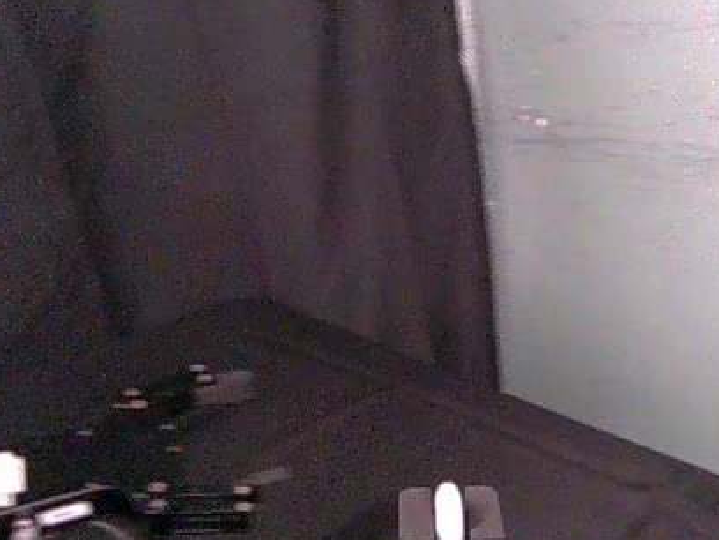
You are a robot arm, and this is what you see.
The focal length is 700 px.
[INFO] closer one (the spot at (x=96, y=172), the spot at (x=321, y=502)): spot at (x=321, y=502)
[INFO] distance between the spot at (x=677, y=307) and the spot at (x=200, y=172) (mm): 584
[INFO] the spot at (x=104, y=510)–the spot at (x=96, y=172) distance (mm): 497
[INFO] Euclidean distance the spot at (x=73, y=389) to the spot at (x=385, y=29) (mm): 544
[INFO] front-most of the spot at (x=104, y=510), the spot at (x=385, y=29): spot at (x=104, y=510)
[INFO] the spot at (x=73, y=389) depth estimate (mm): 739
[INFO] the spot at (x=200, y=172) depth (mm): 842
